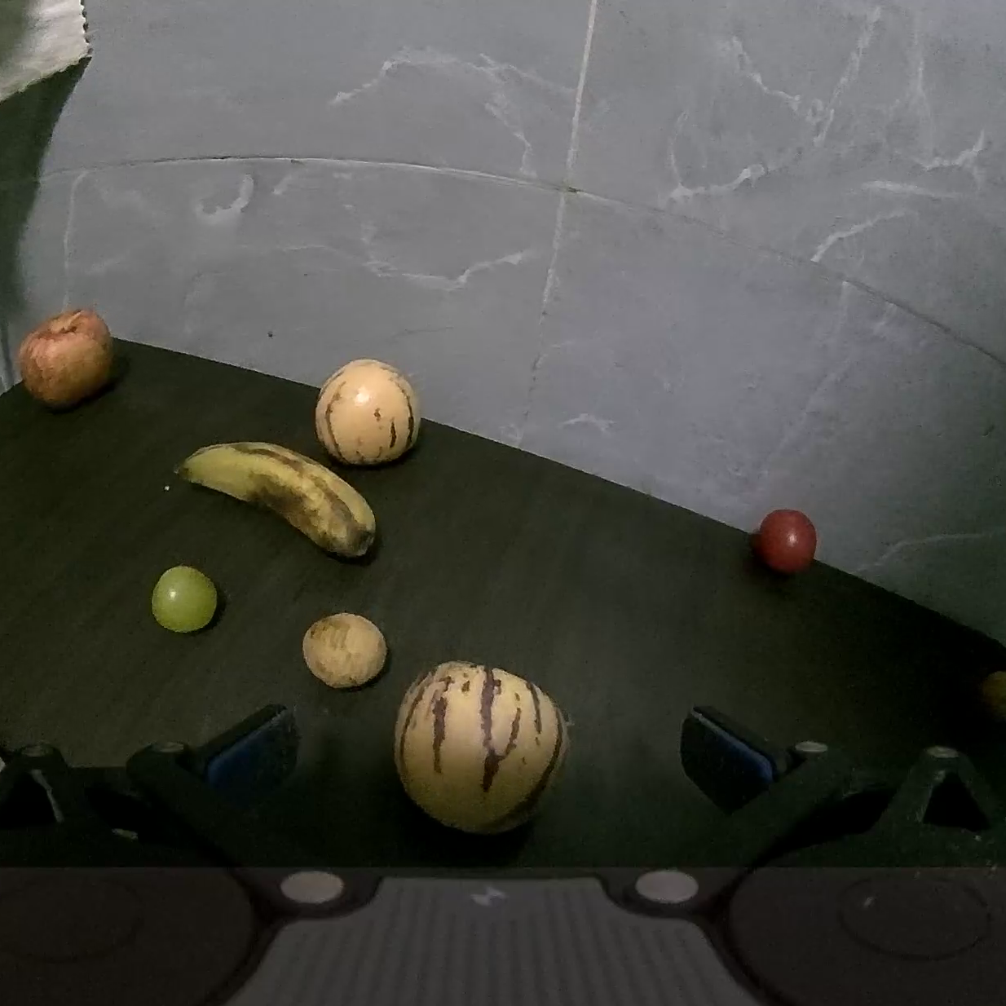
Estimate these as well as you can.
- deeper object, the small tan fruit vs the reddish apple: reddish apple
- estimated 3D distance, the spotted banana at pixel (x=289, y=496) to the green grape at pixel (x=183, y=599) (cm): 6.5
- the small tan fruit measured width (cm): 2.9
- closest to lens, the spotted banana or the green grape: green grape
